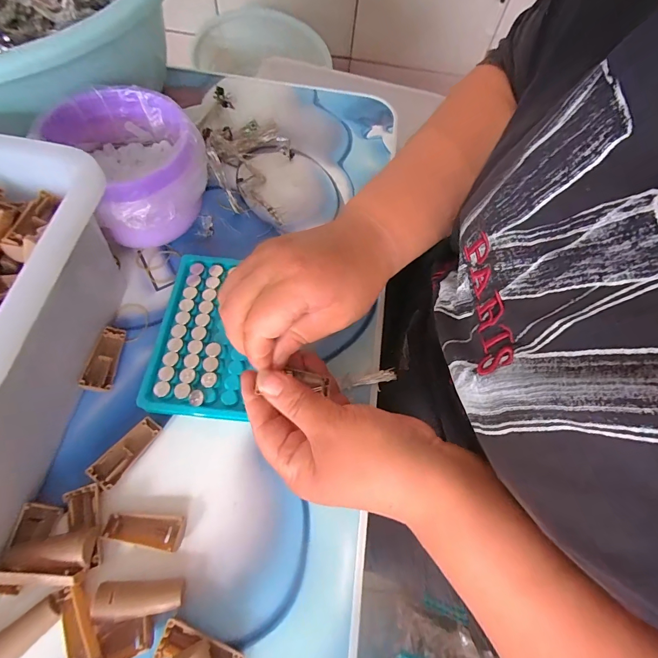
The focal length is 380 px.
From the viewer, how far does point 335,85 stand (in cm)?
72.0

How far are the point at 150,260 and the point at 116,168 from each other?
0.253ft

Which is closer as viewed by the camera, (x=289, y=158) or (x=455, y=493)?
(x=455, y=493)

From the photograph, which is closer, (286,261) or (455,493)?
(455,493)

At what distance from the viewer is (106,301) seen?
1.019 ft

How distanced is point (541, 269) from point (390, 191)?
0.131 m

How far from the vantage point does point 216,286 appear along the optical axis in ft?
1.017

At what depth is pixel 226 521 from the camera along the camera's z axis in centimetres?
25.6

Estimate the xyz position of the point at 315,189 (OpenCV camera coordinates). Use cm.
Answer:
(-1.4, -14.4, 39.0)

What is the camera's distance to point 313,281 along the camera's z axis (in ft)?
0.696

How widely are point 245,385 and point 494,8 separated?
4.022ft

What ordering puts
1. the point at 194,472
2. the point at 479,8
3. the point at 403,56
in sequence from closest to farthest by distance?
the point at 194,472 < the point at 479,8 < the point at 403,56

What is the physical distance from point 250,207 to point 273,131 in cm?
9.9

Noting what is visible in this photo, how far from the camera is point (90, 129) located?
31.1cm

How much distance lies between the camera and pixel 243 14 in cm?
94.1

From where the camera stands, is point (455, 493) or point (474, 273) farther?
point (474, 273)

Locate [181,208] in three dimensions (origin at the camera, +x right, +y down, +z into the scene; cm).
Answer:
(-12.0, -9.8, 30.8)

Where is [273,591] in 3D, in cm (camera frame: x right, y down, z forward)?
(-3.5, 16.8, 24.1)

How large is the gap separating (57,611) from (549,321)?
1.049 ft

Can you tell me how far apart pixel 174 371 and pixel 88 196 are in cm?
12.6

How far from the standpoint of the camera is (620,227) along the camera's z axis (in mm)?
161

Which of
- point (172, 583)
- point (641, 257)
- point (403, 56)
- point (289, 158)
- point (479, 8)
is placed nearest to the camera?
point (641, 257)

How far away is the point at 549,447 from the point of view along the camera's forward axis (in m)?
0.167
